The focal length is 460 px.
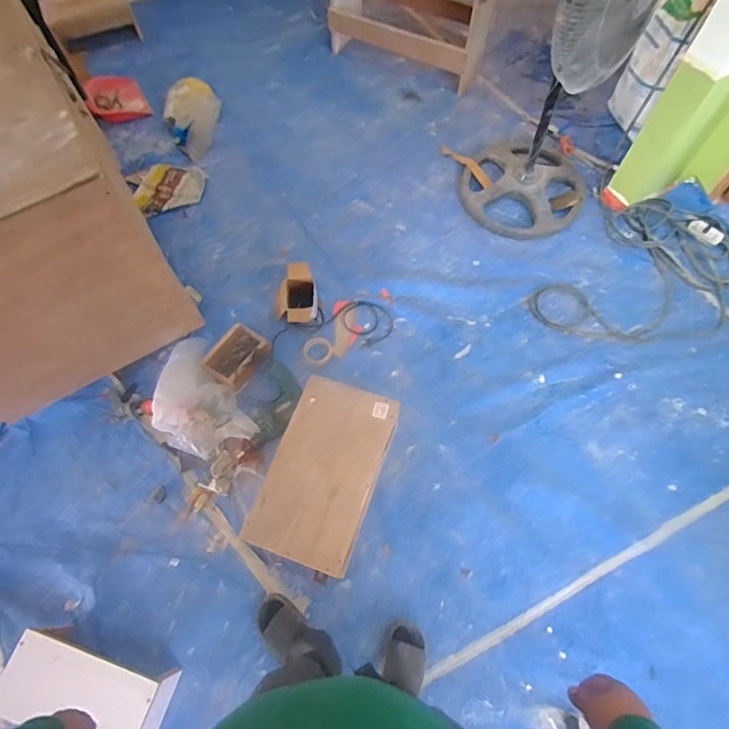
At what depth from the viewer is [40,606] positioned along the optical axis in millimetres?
1263

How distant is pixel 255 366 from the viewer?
1559 millimetres

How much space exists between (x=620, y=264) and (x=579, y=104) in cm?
86.0

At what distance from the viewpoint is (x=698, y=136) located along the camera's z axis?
1.68 meters

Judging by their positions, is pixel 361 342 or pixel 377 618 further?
pixel 361 342

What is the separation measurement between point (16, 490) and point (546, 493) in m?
1.71

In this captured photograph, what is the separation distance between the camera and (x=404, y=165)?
6.454ft

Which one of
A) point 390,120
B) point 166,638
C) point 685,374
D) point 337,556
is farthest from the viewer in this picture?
point 390,120

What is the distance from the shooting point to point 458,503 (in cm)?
136.4

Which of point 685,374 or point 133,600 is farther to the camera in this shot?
point 685,374

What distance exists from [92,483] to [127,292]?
0.64 metres

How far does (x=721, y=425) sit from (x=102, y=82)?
112.29 inches

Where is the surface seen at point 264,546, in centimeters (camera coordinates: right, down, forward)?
(-25.9, 47.4, 115.7)

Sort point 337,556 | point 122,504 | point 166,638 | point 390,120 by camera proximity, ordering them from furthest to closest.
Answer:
point 390,120
point 122,504
point 166,638
point 337,556

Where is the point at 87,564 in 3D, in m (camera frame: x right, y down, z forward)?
(-0.833, 0.604, 1.330)

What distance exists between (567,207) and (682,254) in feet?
1.48

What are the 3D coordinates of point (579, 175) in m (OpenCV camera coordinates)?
(0.880, -0.768, 1.922)

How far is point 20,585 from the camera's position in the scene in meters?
1.31

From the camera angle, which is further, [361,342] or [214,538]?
[361,342]

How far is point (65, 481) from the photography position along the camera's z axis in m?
1.43

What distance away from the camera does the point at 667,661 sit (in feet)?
3.90

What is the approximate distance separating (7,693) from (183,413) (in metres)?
0.81

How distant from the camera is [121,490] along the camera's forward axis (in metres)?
1.42
